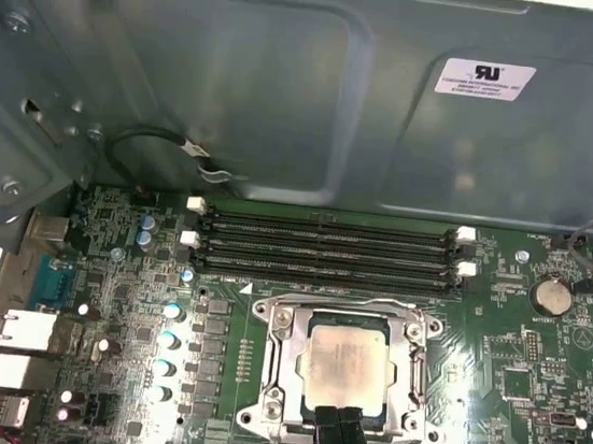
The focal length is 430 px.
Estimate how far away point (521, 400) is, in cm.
22.2
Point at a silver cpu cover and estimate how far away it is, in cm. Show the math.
Location: (336, 352)
Opposite edges: (263, 367), (424, 375)
Size in the image = √((424 - 263)² + (375 - 367)²) = 161 px
True size ≈ 8.2 cm
Depth = focal length × true size / size in the image = 430 × 8.2 / 161 = 21.9 cm
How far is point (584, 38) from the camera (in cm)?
12.7
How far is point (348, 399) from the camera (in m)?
0.21
